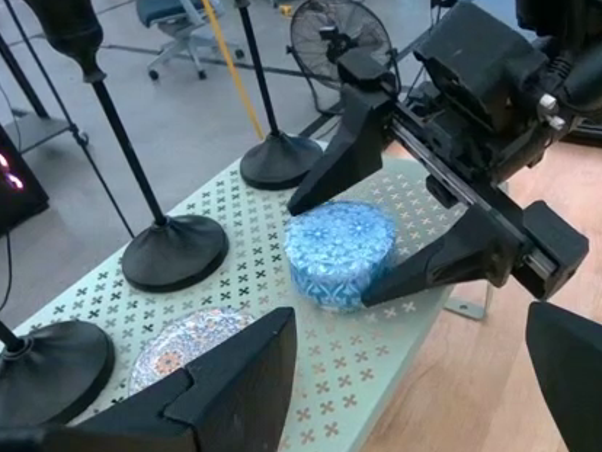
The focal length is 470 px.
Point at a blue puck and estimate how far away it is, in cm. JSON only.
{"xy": [339, 253], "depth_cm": 24.5}
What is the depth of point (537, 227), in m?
0.226
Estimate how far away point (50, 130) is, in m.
2.461
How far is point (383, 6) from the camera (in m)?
3.789
